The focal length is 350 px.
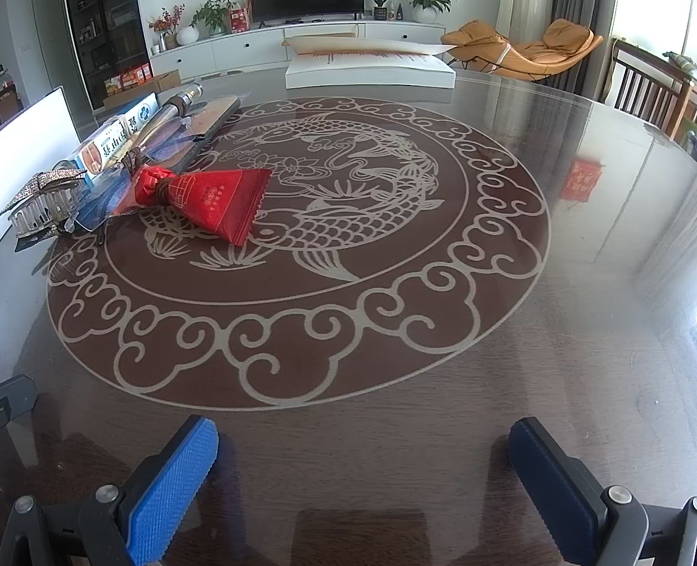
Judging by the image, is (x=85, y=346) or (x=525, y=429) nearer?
(x=525, y=429)

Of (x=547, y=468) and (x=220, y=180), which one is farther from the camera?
(x=220, y=180)

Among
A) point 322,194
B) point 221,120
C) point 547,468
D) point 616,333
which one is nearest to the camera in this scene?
point 547,468

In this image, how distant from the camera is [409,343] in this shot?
135 mm

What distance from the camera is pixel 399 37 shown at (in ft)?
7.10

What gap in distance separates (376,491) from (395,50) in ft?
1.67

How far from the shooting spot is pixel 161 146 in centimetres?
24.2

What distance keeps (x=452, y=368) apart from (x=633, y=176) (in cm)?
31.6

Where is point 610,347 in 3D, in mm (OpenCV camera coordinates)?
(124, 27, 128)

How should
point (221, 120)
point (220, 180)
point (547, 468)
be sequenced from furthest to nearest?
point (221, 120)
point (220, 180)
point (547, 468)

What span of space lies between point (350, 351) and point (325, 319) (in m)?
0.02

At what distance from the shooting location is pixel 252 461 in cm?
10.4

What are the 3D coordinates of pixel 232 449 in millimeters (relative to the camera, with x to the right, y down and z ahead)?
(-41, 57, 107)

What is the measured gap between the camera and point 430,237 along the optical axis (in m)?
0.18

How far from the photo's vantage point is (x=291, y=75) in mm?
363

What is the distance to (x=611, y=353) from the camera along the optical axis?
0.13 meters

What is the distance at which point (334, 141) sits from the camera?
25.7cm

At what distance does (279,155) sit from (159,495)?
0.23m

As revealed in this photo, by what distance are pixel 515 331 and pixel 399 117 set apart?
23.6 cm

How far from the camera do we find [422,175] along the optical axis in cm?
22.0

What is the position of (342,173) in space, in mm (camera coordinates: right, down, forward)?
(-4, -73, 223)

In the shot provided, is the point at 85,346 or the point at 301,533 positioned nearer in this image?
the point at 301,533

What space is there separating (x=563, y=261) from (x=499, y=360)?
0.08 m
